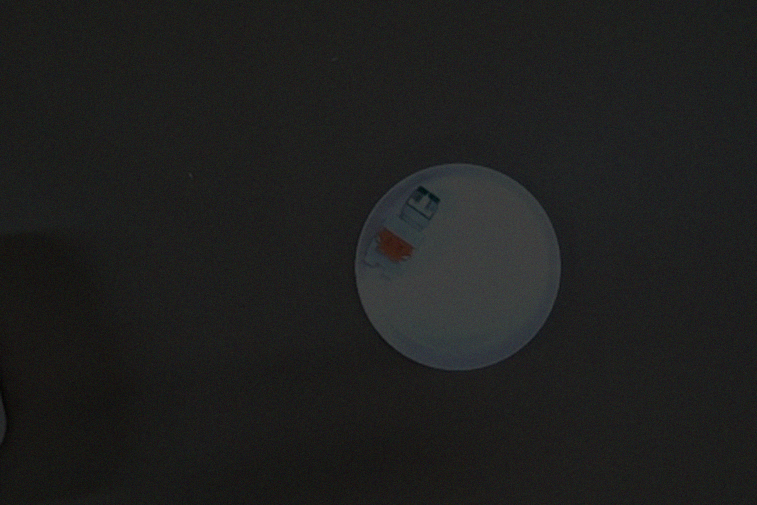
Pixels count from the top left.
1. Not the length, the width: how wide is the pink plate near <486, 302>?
About 18.4 cm.
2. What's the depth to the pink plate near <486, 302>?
About 60.8 cm.
